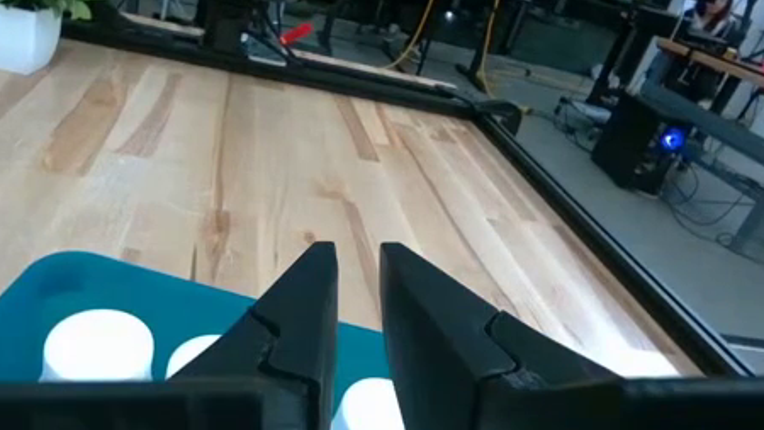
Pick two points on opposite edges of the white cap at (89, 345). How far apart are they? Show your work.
Physical span ≈ 3.3 cm
Endpoints: (44, 346), (151, 344)
Span in the image = √((151 - 44)² + (346 - 344)²) = 107 px
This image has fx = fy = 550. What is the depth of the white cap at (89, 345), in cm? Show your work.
Distance from the camera = focal length · physical span / span in the image = 550 · 3.3 / 107 = 17.0 cm
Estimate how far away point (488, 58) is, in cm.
455.0
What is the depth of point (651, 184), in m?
3.147
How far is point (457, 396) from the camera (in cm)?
6.6
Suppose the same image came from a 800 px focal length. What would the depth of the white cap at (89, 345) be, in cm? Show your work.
Distance from the camera = focal length · physical span / span in the image = 800 · 3.3 / 107 = 24.7 cm
